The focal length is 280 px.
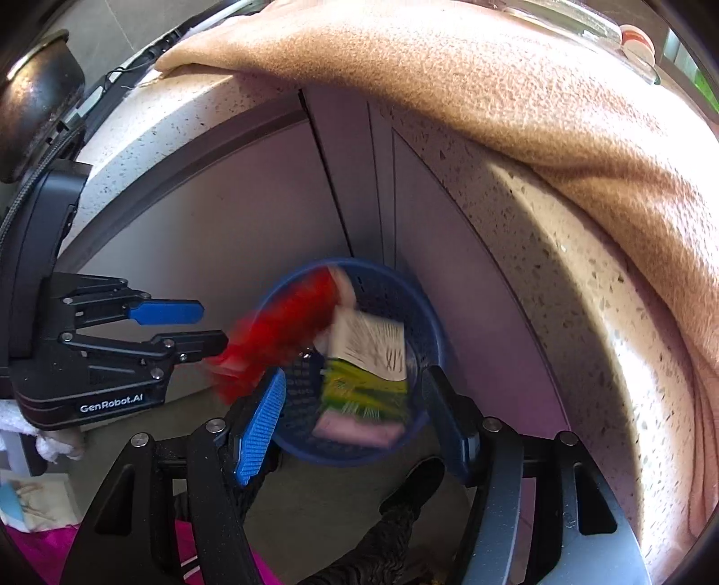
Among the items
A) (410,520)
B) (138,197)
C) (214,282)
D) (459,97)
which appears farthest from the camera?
(410,520)

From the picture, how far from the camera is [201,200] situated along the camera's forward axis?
218mm

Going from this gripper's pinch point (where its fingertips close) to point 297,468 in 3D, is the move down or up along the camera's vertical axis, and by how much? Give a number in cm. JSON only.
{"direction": "down", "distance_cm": 51.2}

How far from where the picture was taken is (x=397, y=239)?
329 mm

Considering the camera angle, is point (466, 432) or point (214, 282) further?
point (214, 282)

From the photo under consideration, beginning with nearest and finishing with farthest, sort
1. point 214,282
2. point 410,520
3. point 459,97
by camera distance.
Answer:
1. point 459,97
2. point 214,282
3. point 410,520

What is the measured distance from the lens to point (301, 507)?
2.368ft

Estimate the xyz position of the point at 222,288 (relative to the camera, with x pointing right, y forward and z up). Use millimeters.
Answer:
(-188, 362, 15)

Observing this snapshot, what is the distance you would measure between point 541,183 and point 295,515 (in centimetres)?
103.8

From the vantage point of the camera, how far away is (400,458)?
0.738 metres

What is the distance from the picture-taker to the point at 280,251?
349 mm

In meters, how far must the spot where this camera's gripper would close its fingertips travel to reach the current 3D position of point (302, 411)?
0.307

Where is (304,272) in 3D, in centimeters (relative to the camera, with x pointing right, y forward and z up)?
(-6.4, 35.5, 3.5)

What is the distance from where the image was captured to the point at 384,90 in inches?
2.97

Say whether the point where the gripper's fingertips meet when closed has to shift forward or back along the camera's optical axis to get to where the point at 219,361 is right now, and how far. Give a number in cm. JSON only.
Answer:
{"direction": "forward", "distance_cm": 3.9}

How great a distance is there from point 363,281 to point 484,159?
0.303m

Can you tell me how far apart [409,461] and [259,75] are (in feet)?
2.977

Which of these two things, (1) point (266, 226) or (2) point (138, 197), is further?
(1) point (266, 226)

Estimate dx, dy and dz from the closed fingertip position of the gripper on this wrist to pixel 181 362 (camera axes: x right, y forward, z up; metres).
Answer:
(-0.098, 0.001, 0.002)

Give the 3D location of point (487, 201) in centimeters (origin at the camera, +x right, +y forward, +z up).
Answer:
(4.3, 7.9, 3.2)

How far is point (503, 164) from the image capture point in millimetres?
67

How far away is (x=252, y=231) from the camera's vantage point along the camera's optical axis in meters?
0.289

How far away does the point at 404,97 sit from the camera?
2.86 inches

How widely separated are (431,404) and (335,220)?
27.8 cm

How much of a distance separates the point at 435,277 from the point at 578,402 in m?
0.195

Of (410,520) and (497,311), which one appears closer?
(497,311)
